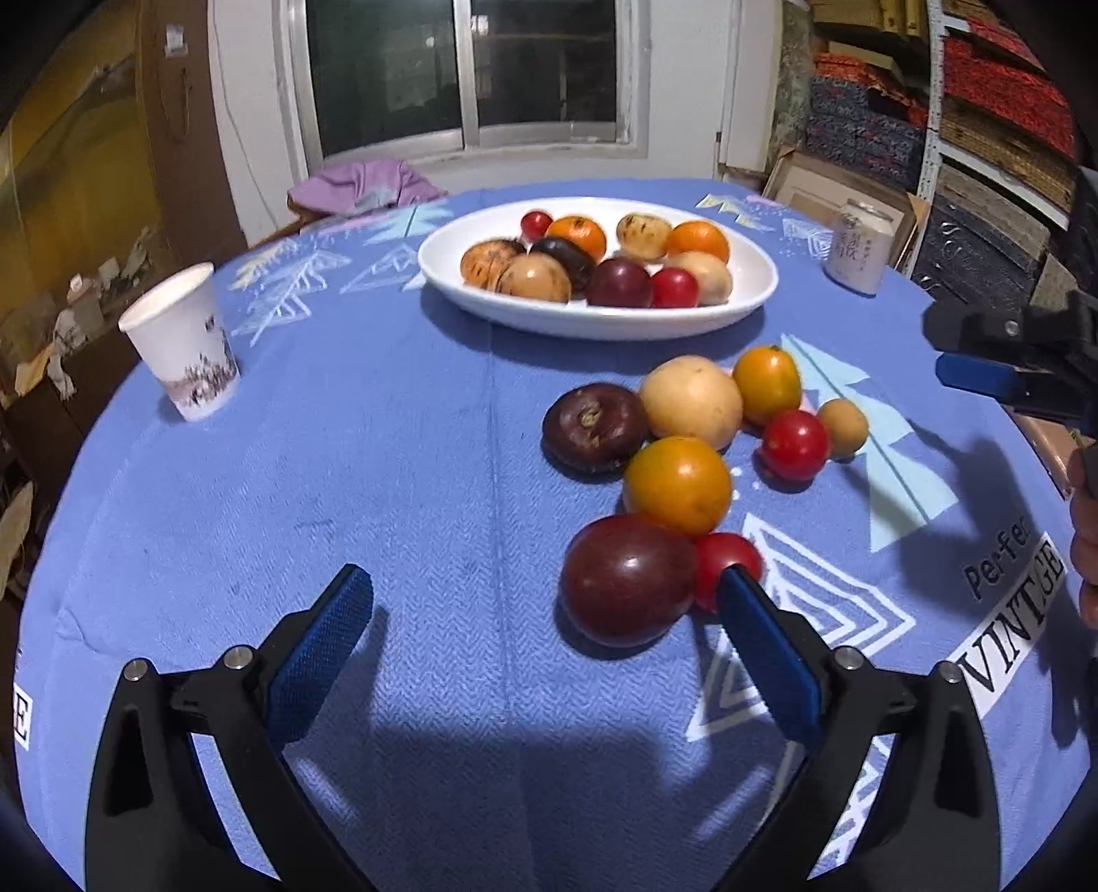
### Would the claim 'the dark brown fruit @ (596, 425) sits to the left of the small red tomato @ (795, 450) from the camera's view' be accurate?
yes

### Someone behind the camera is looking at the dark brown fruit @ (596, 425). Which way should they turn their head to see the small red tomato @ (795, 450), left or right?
right

